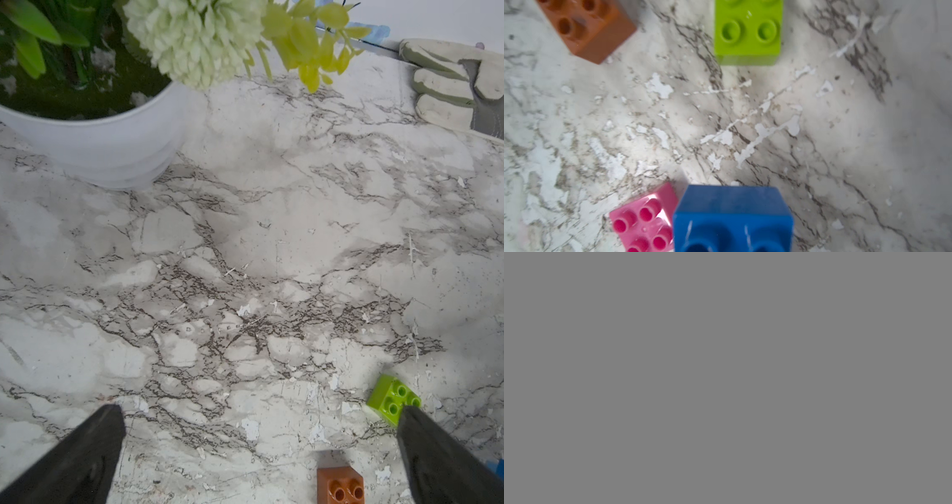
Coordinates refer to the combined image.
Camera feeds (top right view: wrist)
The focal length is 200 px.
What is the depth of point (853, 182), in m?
0.118
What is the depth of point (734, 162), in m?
0.122
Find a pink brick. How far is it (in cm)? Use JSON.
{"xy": [645, 223], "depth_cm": 10.5}
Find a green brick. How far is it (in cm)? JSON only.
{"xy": [749, 15], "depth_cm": 9.4}
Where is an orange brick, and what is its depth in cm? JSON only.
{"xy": [581, 12], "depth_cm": 9.8}
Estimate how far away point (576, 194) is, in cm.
13.2
